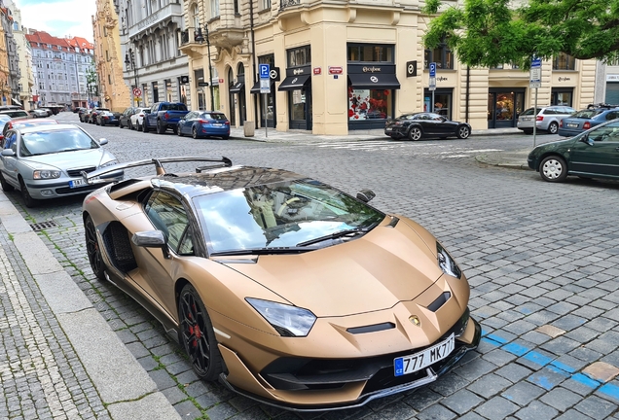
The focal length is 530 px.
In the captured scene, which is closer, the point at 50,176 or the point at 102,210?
the point at 102,210

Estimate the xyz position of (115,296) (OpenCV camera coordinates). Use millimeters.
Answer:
(-1963, 871, 5371)

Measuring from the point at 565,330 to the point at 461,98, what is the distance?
29362 mm

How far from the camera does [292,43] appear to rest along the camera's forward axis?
29.2m

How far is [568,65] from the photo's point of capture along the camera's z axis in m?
34.8

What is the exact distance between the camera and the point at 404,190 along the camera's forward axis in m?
10.6

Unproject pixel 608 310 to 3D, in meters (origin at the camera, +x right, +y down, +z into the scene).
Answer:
(2.52, 0.85, 4.47)

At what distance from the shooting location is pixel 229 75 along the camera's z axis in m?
38.0

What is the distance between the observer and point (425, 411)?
3123 mm

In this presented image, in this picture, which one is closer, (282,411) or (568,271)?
(282,411)

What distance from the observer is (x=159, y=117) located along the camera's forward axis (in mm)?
30812

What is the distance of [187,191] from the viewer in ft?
14.0

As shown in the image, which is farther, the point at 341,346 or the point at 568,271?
the point at 568,271

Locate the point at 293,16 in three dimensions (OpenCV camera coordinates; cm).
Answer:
(-84, -1020, 2791)

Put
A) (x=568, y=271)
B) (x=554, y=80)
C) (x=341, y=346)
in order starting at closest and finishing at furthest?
(x=341, y=346) → (x=568, y=271) → (x=554, y=80)

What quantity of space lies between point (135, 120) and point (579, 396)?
34.5 metres

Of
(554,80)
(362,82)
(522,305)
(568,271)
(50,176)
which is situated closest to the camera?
(522,305)

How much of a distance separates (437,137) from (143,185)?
2168 centimetres

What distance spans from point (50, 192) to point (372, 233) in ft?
25.2

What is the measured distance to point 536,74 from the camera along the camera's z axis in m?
15.5

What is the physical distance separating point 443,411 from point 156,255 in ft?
7.91

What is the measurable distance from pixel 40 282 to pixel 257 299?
12.1ft

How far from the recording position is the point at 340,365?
2.91 m
